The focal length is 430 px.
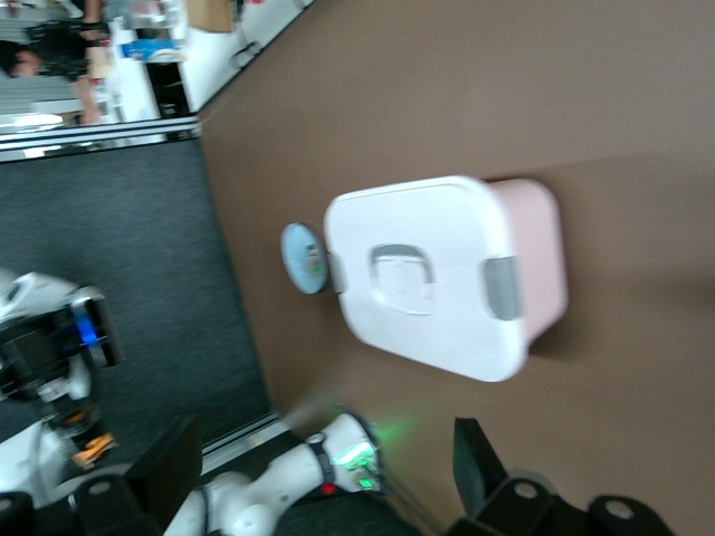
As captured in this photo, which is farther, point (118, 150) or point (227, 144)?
point (118, 150)

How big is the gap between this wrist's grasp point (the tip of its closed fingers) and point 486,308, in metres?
0.33

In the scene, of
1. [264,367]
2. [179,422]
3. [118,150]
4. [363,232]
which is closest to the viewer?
[179,422]

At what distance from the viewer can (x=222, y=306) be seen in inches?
66.17

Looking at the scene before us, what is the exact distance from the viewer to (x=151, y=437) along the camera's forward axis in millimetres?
1575

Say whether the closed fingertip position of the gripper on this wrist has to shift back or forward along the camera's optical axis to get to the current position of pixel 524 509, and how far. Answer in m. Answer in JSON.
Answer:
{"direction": "back", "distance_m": 0.066}

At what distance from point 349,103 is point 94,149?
1071 mm

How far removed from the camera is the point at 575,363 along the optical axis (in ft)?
1.86

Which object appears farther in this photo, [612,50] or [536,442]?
[536,442]

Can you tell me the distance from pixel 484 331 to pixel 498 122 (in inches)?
10.83

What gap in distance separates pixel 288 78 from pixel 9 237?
1046 millimetres

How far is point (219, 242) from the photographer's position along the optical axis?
5.433ft

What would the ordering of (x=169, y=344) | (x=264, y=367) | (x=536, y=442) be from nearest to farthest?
(x=536, y=442) < (x=169, y=344) < (x=264, y=367)

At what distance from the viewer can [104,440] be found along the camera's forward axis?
0.58 metres

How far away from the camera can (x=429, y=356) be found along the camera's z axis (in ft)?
1.86

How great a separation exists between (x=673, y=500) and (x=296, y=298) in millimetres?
936

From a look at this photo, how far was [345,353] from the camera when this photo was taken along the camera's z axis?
1095 mm

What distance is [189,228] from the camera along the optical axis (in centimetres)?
159.7

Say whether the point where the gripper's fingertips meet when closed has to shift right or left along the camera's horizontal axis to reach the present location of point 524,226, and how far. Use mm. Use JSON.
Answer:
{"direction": "right", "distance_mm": 185}

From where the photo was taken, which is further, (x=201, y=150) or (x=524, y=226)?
(x=201, y=150)

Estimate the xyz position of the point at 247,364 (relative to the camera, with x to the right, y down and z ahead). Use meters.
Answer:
(-0.456, 0.382, 1.743)

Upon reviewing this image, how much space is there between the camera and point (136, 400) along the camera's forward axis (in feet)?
5.06

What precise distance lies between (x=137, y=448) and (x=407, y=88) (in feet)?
5.10

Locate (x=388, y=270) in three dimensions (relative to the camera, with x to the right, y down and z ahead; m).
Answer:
(0.038, 0.001, 0.585)

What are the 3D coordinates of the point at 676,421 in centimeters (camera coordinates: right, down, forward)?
(35.7, 17.1, 48.3)

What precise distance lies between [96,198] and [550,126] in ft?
4.75

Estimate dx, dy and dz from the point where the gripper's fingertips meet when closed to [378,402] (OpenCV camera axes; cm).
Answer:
(5.3, 25.6, 86.7)
